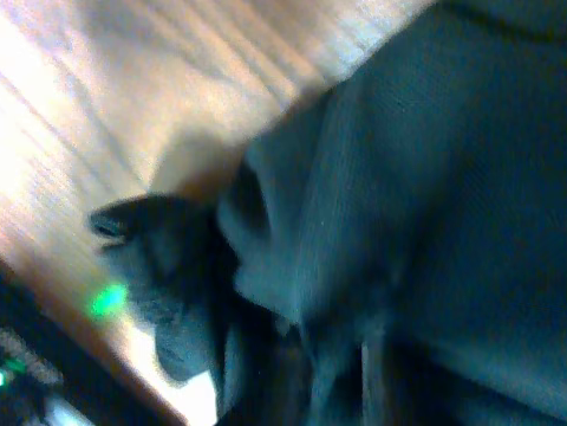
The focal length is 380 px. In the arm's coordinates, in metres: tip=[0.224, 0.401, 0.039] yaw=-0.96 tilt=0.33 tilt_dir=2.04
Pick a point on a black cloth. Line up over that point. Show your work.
Black cloth: pixel (467, 214)
Spot straight below the gripper: (365, 285)
Gap right in the picture ≈ 0.027 m
Gap up in the picture ≈ 0.024 m
Picture right, in the arm's axes = (cos(yaw), sin(yaw)) = (cos(-0.96), sin(-0.96)) = (0.574, -0.819)
Picture up, in the arm's axes = (-sin(yaw), cos(yaw)) = (0.819, 0.574)
Move = gap right · picture right + gap up · picture up = 0.027 · (0.574, -0.819) + 0.024 · (0.819, 0.574) = (0.035, -0.008) m
Goal = tip + move = (0.224, 0.401) + (0.035, -0.008) = (0.259, 0.393) m
Length of the move = √(0.035² + (-0.008)²) = 0.036 m
Lined up before the move (within 0.02 m)? 0.036 ≥ 0.02, so no
